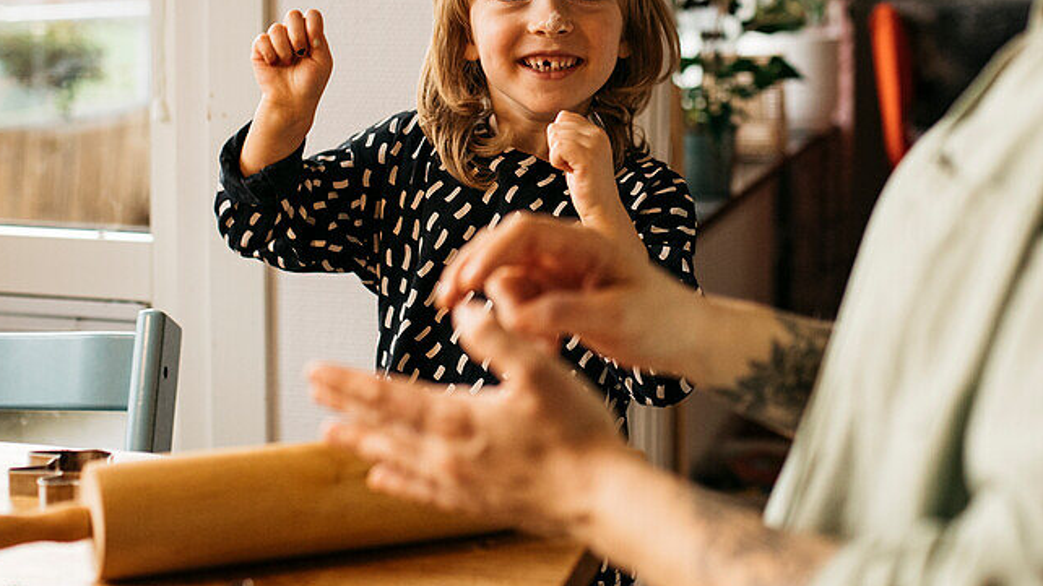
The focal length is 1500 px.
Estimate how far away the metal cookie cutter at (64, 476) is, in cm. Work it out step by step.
Opposite edges: (9, 494), (111, 453)
True span across the view ≈ 8.2 cm
Apparent span = √((111 - 9)² + (494 - 453)²) = 110 px
Distance from the camera = focal length · true span / apparent span = 1500 · 8.2 / 110 = 111.8 cm
